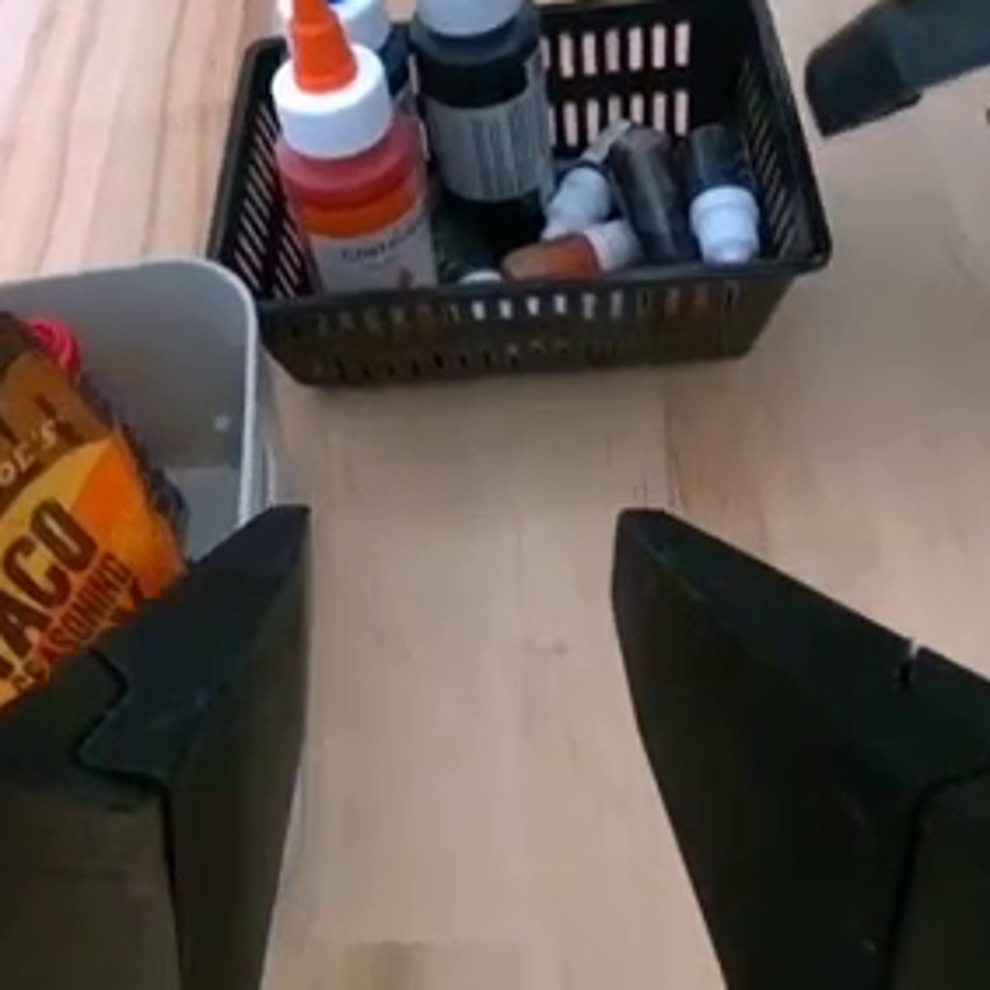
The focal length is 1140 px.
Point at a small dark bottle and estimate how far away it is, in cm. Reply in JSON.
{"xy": [477, 26], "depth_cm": 28.1}
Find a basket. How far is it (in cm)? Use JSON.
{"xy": [662, 61], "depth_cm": 33.2}
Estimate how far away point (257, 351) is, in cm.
24.3
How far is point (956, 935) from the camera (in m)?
0.056
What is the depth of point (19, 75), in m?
0.459
